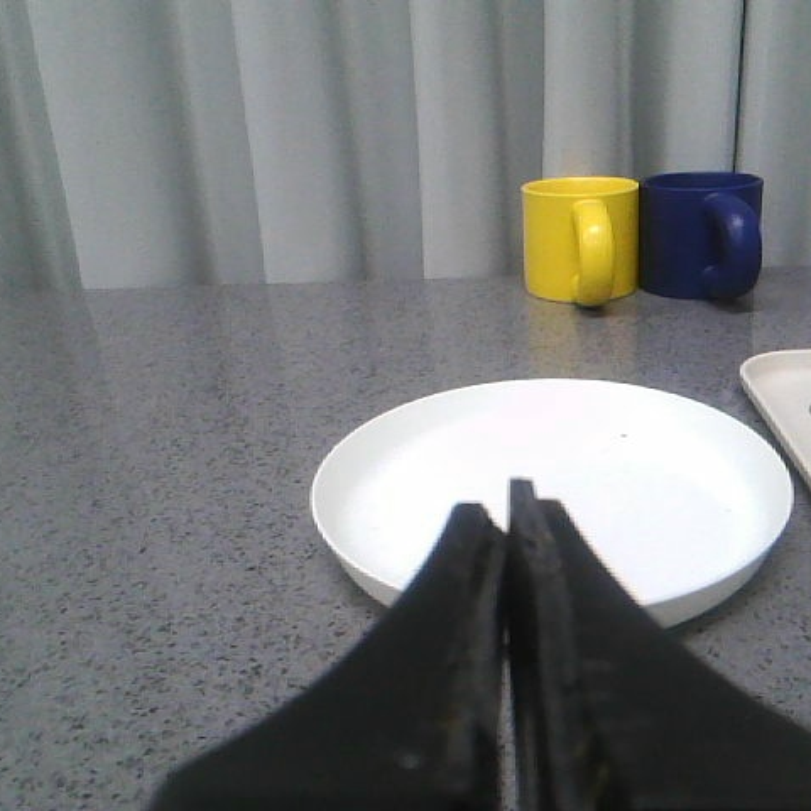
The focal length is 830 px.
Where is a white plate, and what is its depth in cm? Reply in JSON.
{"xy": [553, 482], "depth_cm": 36.3}
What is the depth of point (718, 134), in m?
0.658
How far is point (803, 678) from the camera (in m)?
0.245
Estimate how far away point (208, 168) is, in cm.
69.1
